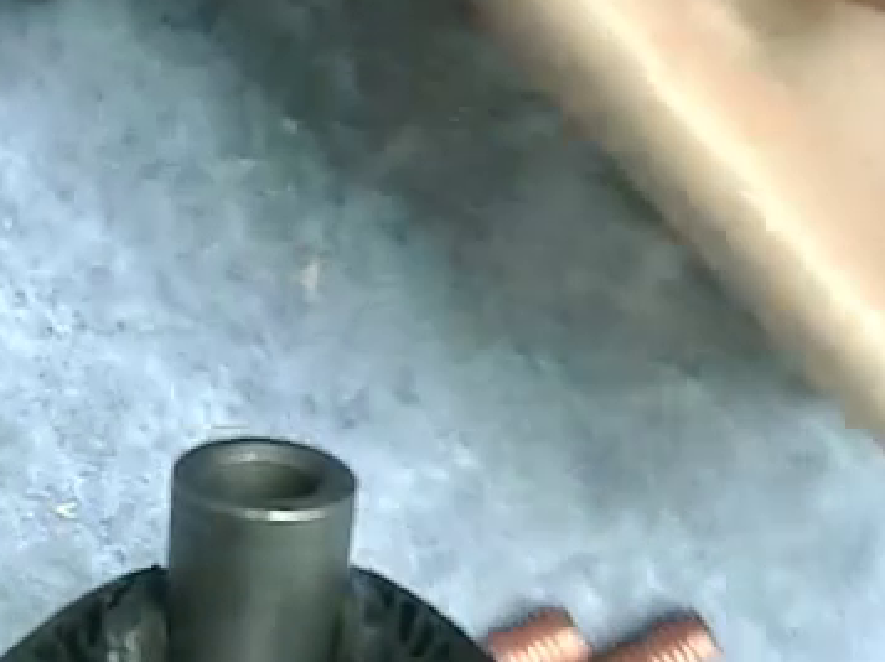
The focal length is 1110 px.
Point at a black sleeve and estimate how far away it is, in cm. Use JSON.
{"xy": [256, 638], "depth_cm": 10.9}
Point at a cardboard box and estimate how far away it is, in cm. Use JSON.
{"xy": [690, 167], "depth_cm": 9.3}
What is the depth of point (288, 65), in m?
0.14
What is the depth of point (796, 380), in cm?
15.3
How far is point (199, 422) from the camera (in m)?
0.15
